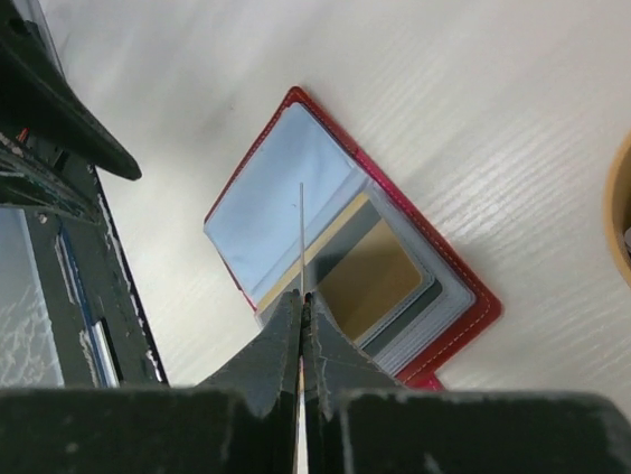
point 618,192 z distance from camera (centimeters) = 13.7
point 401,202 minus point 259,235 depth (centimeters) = -4.1
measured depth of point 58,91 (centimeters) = 21.9
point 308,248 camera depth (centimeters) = 23.7
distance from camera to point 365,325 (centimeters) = 20.4
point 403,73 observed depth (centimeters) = 23.0
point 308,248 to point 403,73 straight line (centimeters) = 9.4
